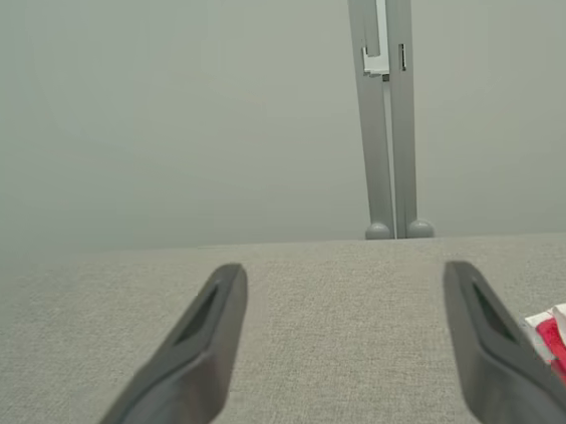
the spot at pixel 45,253 camera range: 94.8cm.
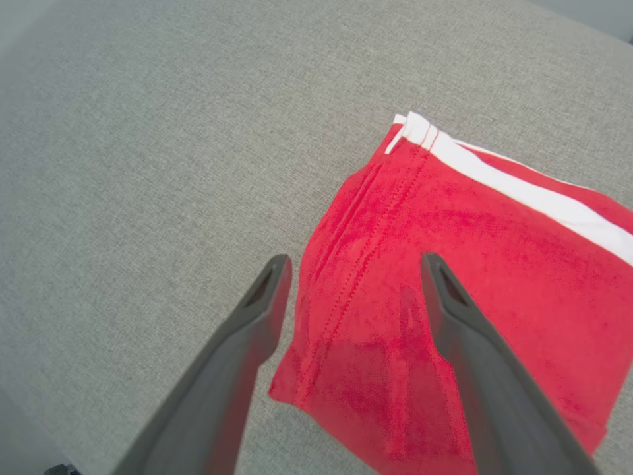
the spot at pixel 121,328 camera range: 21.5cm.
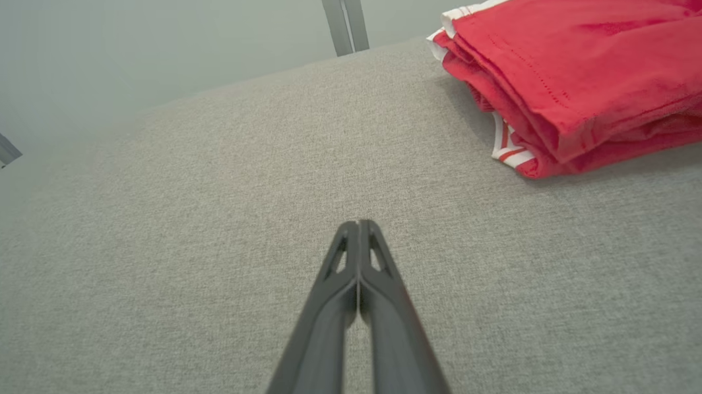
the spot at pixel 462,88 camera range: 27.4cm.
